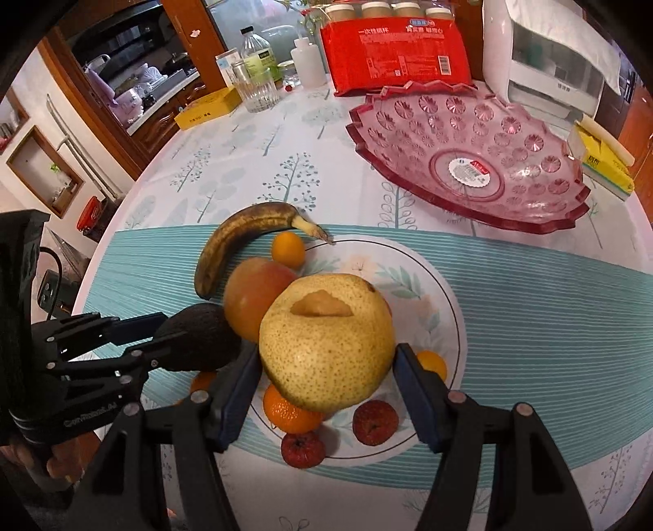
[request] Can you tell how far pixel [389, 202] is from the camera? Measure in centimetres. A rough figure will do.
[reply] From the viewpoint of this photo, pixel [389, 202] is 25 cm away.
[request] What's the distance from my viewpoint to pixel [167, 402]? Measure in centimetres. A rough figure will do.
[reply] From the look of it, pixel [167, 402] is 20 cm from the camera.
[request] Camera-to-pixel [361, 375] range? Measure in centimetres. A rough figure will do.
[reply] The camera is separated from pixel [361, 375] by 9 cm.
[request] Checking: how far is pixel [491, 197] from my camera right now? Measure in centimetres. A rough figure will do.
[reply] From the lens, pixel [491, 197] is about 23 cm away.
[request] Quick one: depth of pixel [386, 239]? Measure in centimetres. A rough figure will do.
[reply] Along the camera's viewing axis, pixel [386, 239] is 23 cm out.
